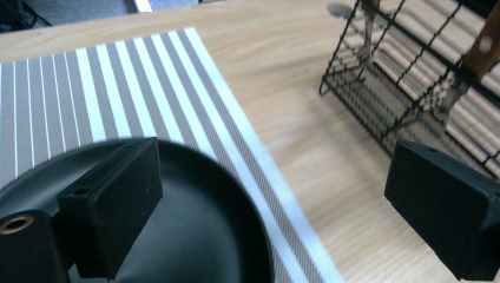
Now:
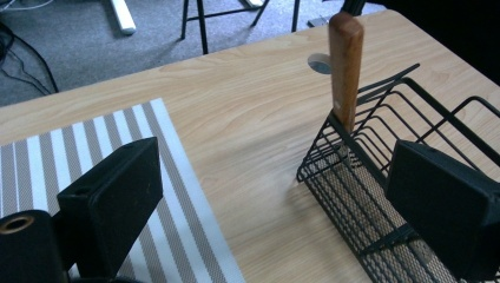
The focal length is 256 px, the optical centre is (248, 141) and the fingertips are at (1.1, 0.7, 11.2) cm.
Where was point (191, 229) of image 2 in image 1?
[224, 122]
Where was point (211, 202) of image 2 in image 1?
[242, 105]
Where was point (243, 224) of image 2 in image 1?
[271, 123]
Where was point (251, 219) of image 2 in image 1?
[279, 120]
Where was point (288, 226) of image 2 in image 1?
[312, 128]
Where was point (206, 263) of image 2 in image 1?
[241, 152]
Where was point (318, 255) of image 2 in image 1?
[341, 150]
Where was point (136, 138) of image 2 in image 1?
[172, 56]
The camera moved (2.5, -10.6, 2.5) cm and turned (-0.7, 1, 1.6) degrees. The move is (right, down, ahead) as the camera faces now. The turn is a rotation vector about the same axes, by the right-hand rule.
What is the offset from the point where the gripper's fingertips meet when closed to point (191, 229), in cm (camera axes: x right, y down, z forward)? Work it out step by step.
In image 1: (224, 122)
Lens distortion: small
Corrected for the turn = (224, 122) rotated by (0.7, -1, -1.6) degrees = (219, 120)
Shift in y = 120 - 229 = -109 px
Pixels from centre = 120 - 141 = -21 px
Depth = (focal length · move down - pixels from centre · move ahead) / shift = (256 · (-10.6) - (-21) · 2.5) / (-109) = (-2713.6 - (-52.5)) / (-109) = -2661.1 / (-109) = 24.4 cm
Right of the camera = (x - centre x) · depth / focal length = (191 - 248) · 24.4 / 256 = -5.4 cm
Down from the camera = (y - centre y) · depth / focal length = (229 - 141) · 24.4 / 256 = 8.4 cm
From the fingertips = (right, down, depth) - fingertips = (-5.4, 8.4, 24.4) - (1.1, 0.7, 11.2) = (-6.5, 7.7, 13.2) cm
If I closed now, would that point be between the fingertips? no
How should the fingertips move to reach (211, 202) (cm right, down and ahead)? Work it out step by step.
In image 1: (242, 105)
Lens distortion: small
Corrected for the turn = (242, 105) rotated by (0.7, -1, -1.6) degrees = (236, 102)
Shift in y = 102 - 202 = -100 px
Pixels from centre = 102 - 141 = -39 px
Depth = (focal length · move down - pixels from centre · move ahead) / shift = (256 · (-10.6) - (-39) · 2.5) / (-100) = (-2713.6 - (-97.5)) / (-100) = -2616.1 / (-100) = 26.2 cm
Right of the camera = (x - centre x) · depth / focal length = (211 - 248) · 26.2 / 256 = -3.8 cm
Down from the camera = (y - centre y) · depth / focal length = (202 - 141) · 26.2 / 256 = 6.2 cm
From the fingertips = (right, down, depth) - fingertips = (-3.8, 6.2, 26.2) - (1.1, 0.7, 11.2) = (-4.9, 5.5, 15.0) cm
If I closed now, would that point be between the fingertips? no
